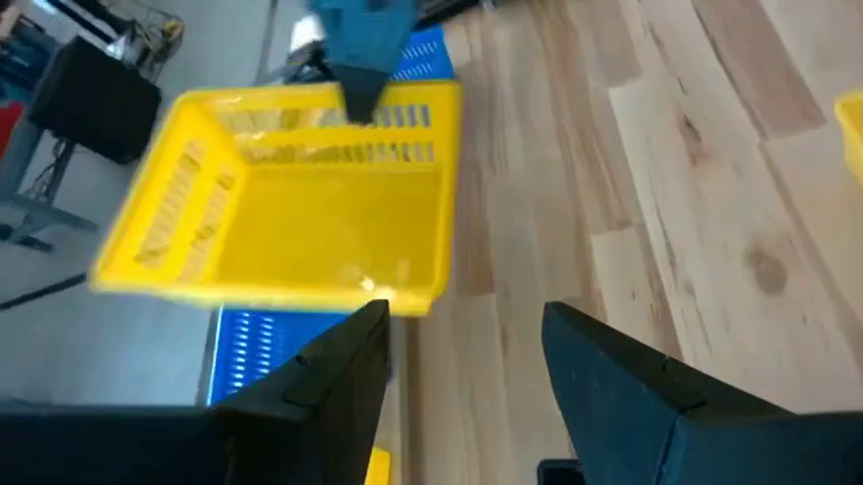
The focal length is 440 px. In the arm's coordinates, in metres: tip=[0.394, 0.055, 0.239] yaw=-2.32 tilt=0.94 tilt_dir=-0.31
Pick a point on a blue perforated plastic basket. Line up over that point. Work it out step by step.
Blue perforated plastic basket: pixel (262, 337)
Going straight down, the gripper lands at: (630, 415)
Offset right in the image: about -0.306 m
Offset up in the image: about 0.079 m
Image right, in the arm's axes = (cos(yaw), sin(yaw)) = (cos(-2.32), sin(-2.32)) = (-0.681, -0.732)
Image up, in the arm's axes = (-sin(yaw), cos(yaw)) = (0.732, -0.681)
Move = offset right * image right + offset up * image up = -0.306 * (-0.681, -0.732) + 0.079 * (0.732, -0.681) = (0.266, 0.170) m
New position = tip + move = (0.394, 0.055) + (0.266, 0.170) = (0.660, 0.225) m
Distance to move = sqrt(0.266^2 + 0.170^2) = 0.316 m
Already lined up (within 0.02 m)? 0.316 >= 0.02, so no
